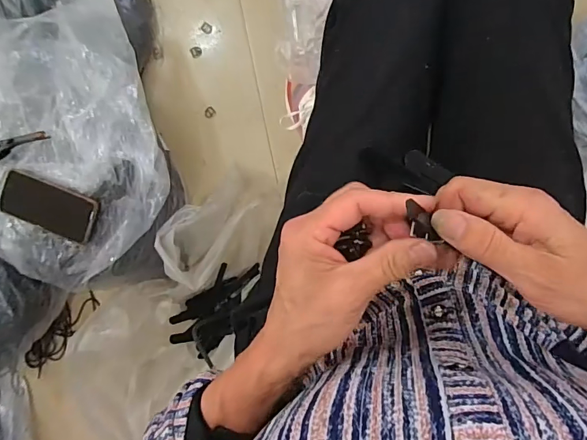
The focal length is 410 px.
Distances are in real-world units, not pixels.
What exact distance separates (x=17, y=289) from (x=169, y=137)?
1.288 ft

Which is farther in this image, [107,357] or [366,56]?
[107,357]

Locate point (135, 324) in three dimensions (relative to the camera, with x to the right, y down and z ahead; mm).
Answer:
(-290, 193, 792)

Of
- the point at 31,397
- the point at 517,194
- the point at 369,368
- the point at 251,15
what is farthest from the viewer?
the point at 31,397

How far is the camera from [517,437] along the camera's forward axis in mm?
177

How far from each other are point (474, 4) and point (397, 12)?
0.060 meters

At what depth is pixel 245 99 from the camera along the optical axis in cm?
81.0

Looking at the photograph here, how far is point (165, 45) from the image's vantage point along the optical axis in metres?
0.823

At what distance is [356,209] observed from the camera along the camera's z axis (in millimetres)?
228

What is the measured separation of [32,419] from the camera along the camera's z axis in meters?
0.942

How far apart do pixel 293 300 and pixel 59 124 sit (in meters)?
0.608

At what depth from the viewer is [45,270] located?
2.359 feet

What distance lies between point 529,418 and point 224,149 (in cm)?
72.1

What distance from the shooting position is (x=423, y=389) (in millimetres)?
210

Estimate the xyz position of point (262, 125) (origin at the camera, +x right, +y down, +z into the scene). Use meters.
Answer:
(-0.057, -0.186, 0.804)

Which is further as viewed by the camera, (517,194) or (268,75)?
(268,75)

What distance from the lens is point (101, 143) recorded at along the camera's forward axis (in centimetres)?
66.5

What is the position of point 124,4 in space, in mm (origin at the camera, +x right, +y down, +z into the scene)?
(-316, -408, 786)

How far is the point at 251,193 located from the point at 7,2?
546mm

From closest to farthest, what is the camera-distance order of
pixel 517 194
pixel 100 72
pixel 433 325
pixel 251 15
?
pixel 517 194 → pixel 433 325 → pixel 100 72 → pixel 251 15

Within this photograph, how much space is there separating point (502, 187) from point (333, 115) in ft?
0.603

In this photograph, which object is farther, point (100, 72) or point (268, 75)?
point (268, 75)

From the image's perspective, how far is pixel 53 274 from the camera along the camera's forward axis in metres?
0.720
